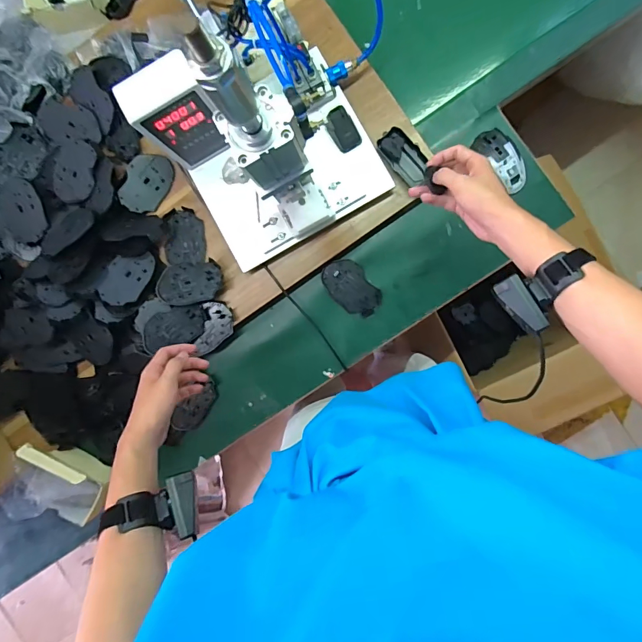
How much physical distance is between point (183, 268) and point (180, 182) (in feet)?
0.522

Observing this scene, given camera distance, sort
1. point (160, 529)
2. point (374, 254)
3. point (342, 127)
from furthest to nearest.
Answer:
point (374, 254), point (342, 127), point (160, 529)

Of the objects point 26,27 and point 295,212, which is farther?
point 26,27

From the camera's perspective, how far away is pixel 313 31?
0.727 metres

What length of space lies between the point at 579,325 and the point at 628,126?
1290mm

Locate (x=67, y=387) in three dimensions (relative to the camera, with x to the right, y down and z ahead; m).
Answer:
(-0.464, 0.121, 0.768)

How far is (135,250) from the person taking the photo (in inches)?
29.05

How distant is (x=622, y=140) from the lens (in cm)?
128.1

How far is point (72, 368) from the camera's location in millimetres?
793

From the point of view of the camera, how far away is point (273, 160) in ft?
1.348

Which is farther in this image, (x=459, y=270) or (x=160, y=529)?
(x=459, y=270)

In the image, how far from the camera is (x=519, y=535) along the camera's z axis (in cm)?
26.4

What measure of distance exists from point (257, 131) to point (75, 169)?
21.17 inches

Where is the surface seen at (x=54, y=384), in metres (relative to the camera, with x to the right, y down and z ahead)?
(-0.491, 0.116, 0.772)

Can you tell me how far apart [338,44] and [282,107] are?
0.455 m

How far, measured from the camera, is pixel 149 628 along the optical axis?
28.1cm

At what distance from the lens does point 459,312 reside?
125.7 centimetres

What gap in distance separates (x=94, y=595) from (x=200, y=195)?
58.4 centimetres

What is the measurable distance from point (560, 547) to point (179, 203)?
0.742 metres

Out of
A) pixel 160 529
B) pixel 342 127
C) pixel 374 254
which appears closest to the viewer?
pixel 160 529

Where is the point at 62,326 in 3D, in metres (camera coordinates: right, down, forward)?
(-0.453, 0.008, 0.732)

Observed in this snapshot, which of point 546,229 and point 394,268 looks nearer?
point 546,229

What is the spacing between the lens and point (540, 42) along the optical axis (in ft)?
2.286
